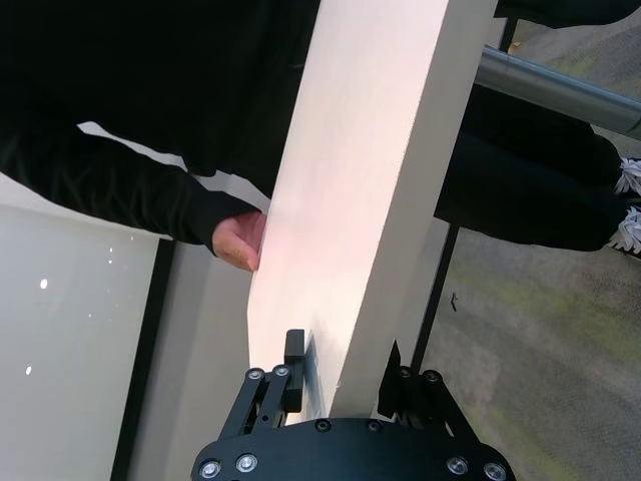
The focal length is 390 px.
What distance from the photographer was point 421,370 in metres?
1.566

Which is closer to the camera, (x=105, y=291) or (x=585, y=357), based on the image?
(x=585, y=357)

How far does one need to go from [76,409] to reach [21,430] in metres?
0.172

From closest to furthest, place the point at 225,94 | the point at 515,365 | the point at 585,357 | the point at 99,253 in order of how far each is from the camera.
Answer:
the point at 225,94, the point at 585,357, the point at 515,365, the point at 99,253

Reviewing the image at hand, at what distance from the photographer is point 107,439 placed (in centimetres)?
136.5

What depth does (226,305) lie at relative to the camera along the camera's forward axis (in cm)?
140.1

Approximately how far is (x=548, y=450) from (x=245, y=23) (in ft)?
3.646

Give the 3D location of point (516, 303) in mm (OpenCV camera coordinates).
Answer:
(588, 172, 1146)

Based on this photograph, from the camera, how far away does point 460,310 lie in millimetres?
1403

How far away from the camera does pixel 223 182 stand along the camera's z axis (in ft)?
4.283

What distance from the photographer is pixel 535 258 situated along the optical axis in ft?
3.648

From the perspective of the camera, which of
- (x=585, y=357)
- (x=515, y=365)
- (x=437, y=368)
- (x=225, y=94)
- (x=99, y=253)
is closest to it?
(x=225, y=94)

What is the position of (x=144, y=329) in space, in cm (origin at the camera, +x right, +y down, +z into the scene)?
(-58.7, 29.0, 134.3)

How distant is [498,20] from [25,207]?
1.742 meters

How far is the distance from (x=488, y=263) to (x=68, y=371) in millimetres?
1448

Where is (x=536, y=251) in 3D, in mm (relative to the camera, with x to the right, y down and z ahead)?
(628, 18, 1113)

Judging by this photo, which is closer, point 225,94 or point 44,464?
point 225,94

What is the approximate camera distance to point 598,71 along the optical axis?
103.7 centimetres

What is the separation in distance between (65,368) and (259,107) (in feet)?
4.029

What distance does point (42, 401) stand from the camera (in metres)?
1.293

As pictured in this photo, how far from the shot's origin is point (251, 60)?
1.635 ft

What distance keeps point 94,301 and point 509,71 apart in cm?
136.2
